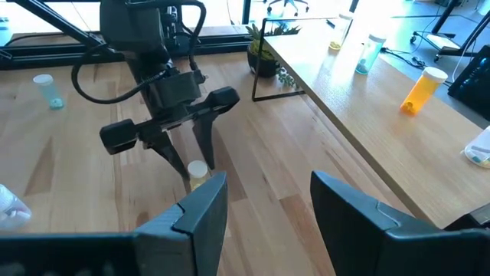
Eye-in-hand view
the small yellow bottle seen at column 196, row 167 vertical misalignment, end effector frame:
10 centimeters down
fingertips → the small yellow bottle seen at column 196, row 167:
25 centimeters
